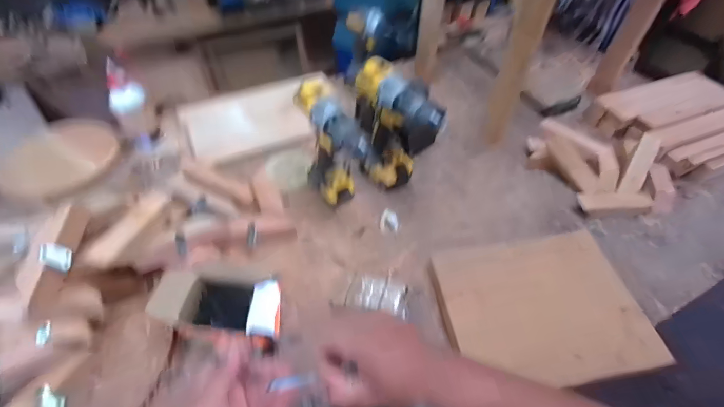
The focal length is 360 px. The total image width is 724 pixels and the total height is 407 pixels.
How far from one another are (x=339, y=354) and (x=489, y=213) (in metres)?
0.588

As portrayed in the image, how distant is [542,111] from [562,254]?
0.514 m

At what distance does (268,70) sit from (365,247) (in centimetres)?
159.9

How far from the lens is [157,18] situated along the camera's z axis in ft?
5.223

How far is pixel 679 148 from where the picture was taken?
1.045m

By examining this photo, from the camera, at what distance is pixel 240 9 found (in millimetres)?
1696

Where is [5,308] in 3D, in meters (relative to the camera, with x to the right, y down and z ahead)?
(-0.571, 0.168, 0.600)

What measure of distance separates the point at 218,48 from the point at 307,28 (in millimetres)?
460

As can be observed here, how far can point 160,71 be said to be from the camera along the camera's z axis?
1.747 metres

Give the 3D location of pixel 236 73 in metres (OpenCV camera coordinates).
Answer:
(-0.672, -0.695, 1.955)

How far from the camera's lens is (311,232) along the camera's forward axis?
2.470ft

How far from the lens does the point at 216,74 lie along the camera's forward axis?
191.3cm

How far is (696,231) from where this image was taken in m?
0.765

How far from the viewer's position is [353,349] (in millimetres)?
312

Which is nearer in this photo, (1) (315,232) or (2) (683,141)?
(1) (315,232)

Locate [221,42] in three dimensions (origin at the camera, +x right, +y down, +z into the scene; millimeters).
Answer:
(-697, -801, 1821)

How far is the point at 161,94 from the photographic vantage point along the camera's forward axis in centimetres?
180.5

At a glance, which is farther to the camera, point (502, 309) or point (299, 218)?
point (299, 218)

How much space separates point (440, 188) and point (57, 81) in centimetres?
174.4

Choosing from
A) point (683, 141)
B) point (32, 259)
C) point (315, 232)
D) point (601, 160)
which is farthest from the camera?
point (683, 141)

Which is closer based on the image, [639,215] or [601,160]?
[639,215]

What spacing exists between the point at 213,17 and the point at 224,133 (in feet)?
3.614

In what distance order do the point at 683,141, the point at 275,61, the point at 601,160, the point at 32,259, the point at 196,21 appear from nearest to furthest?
the point at 32,259 → the point at 601,160 → the point at 683,141 → the point at 196,21 → the point at 275,61
